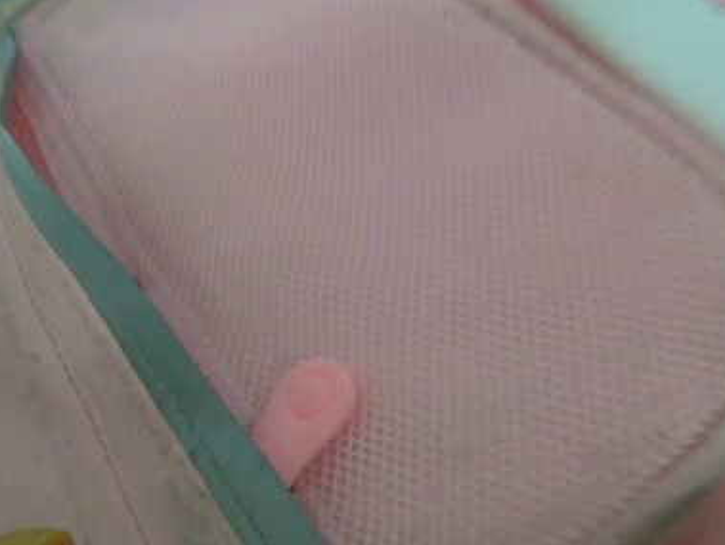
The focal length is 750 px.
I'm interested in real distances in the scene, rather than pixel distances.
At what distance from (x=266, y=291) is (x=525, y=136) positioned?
57 millimetres

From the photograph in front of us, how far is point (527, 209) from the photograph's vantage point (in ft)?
0.439

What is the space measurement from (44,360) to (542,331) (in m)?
0.094

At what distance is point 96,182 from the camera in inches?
6.99

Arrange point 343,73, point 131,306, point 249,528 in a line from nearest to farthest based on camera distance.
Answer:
point 249,528
point 131,306
point 343,73

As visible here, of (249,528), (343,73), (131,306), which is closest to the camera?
(249,528)

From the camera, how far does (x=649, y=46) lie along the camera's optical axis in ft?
0.487

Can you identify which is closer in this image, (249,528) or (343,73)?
(249,528)

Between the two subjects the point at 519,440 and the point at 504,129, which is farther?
the point at 504,129

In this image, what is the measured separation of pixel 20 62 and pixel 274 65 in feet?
0.243

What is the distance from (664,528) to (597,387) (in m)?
0.022

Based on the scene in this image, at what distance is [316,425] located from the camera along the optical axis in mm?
120

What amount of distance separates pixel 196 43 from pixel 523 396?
126mm

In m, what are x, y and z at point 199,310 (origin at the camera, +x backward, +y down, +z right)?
(-0.143, 0.007, -0.031)

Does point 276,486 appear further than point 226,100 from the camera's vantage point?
No

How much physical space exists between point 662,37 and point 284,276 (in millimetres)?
90

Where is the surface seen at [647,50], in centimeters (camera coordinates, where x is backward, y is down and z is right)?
(-14.8, -4.5, 5.8)

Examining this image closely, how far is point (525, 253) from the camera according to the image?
129mm

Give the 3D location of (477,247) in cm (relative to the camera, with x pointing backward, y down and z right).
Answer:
(-13.2, -0.4, 2.1)

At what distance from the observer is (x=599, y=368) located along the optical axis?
0.373ft

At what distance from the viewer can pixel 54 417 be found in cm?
13.7

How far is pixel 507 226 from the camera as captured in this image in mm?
133

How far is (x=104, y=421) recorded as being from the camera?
13.1 centimetres
